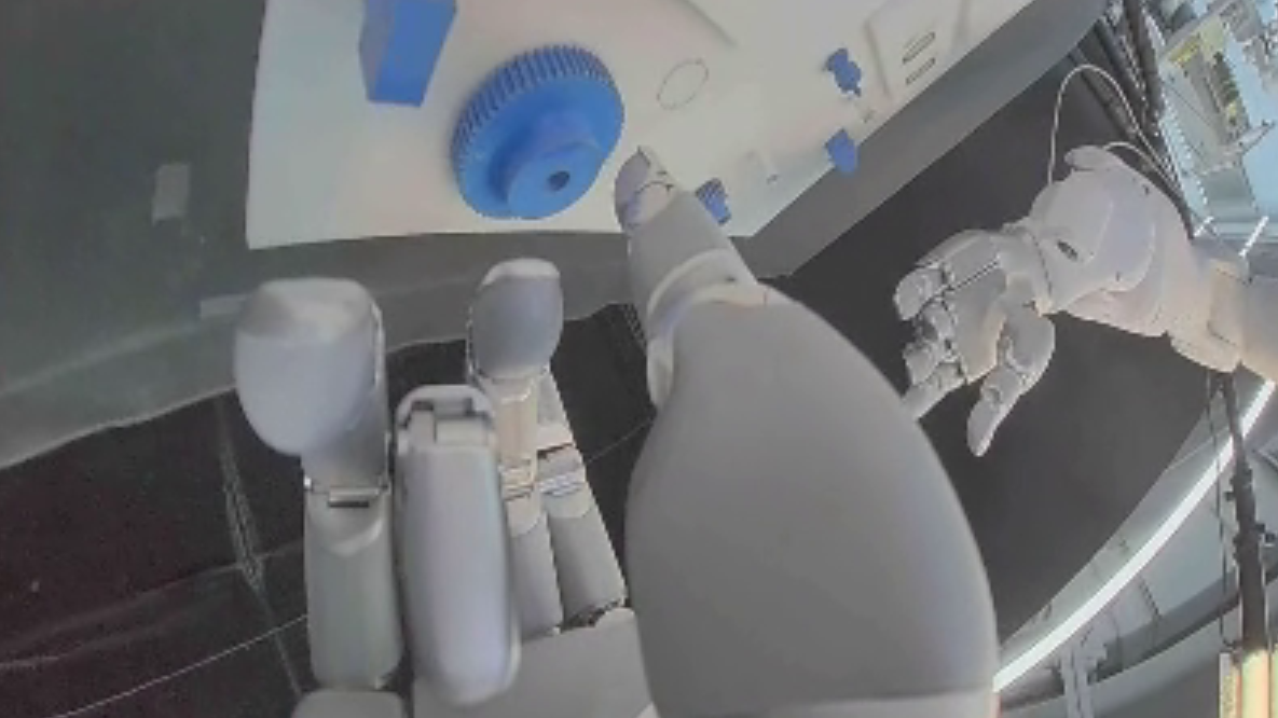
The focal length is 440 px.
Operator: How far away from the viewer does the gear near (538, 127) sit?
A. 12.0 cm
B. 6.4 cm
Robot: A
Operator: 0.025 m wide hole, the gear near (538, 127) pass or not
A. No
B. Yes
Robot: A
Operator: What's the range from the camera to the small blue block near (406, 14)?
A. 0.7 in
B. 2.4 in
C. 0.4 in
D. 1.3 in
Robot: B
